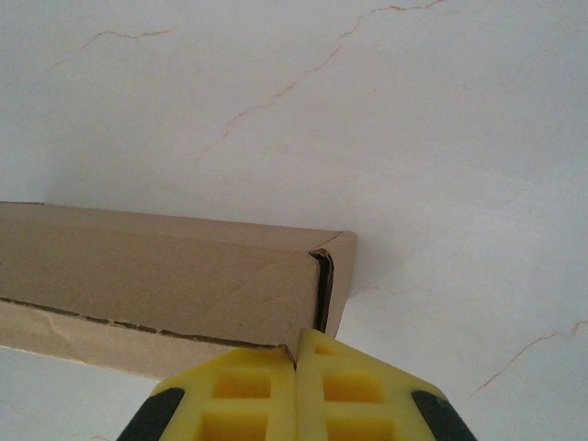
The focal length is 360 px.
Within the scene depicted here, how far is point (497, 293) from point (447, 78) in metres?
0.156

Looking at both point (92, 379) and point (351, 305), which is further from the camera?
point (92, 379)

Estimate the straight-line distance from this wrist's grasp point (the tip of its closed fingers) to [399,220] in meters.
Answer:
0.189

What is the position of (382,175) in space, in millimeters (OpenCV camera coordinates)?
(67, -34, 267)

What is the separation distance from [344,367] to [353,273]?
20.0 cm

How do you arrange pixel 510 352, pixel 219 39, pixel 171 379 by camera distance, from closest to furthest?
pixel 171 379
pixel 510 352
pixel 219 39

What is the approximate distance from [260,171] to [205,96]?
0.080 metres

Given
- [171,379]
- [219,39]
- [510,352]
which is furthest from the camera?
[219,39]

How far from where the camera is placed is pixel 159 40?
1.019 feet

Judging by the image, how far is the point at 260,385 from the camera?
0.072 meters

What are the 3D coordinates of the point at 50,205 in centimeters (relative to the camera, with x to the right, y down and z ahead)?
(-21.2, -1.3, 31.4)

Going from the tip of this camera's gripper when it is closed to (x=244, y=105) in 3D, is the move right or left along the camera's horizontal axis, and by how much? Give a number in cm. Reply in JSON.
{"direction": "left", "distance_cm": 4.0}

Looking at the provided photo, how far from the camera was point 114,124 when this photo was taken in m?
0.318

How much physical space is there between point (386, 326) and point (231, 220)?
14.4 centimetres

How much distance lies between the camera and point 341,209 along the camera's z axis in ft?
0.894

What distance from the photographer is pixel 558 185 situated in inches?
9.52

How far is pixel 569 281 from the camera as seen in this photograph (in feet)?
0.782

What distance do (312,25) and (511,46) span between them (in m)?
0.144

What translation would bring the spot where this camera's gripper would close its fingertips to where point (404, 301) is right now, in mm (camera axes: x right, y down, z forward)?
(80, 25, 167)

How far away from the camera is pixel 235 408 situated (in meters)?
0.059

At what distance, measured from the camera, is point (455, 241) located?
25.5cm

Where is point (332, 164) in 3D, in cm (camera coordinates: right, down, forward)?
(3.0, -4.2, 27.5)

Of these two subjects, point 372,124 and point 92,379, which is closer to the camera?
point 372,124

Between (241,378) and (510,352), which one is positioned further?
(510,352)

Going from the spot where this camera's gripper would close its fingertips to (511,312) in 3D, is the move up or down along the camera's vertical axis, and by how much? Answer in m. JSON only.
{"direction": "down", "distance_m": 0.030}

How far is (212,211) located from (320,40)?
0.160 meters

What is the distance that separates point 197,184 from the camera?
299mm
